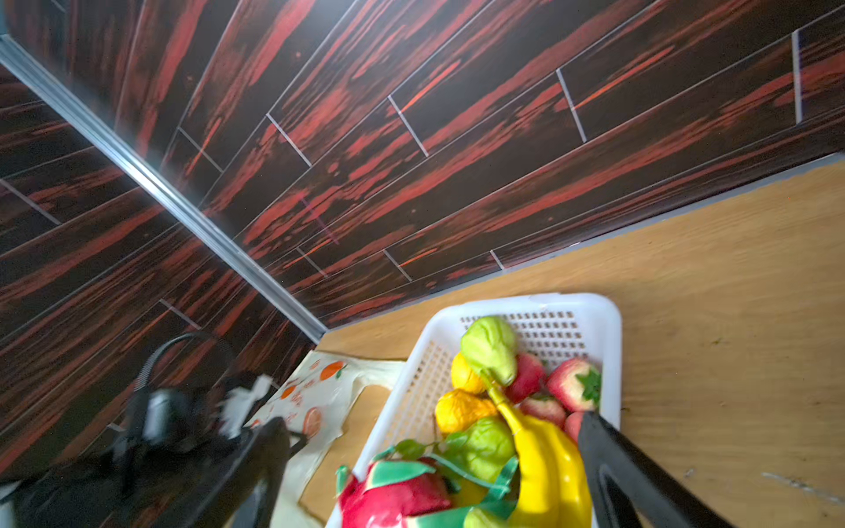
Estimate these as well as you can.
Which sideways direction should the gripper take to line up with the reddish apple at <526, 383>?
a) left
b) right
b
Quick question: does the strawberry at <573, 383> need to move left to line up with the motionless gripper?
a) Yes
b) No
a
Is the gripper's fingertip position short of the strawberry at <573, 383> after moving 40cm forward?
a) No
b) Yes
a
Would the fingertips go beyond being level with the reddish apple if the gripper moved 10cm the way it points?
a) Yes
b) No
b
